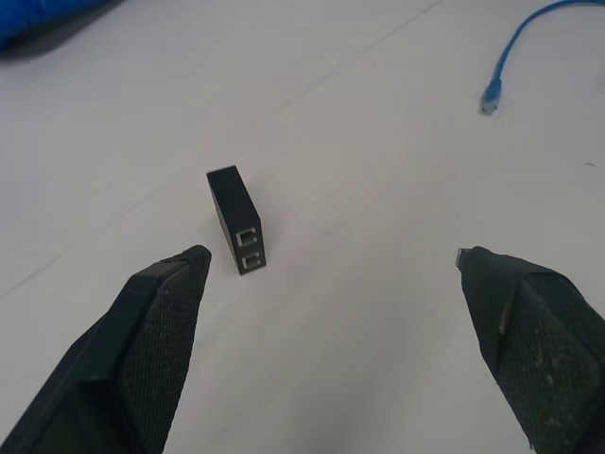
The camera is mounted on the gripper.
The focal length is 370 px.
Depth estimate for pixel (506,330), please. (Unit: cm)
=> 7.7 cm
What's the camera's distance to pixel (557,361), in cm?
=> 6.3 cm
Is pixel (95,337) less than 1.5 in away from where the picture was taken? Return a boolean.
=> false
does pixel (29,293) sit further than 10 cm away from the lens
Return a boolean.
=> true
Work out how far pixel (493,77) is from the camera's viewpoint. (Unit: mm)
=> 328 mm
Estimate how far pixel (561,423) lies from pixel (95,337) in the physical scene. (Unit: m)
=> 0.080 m
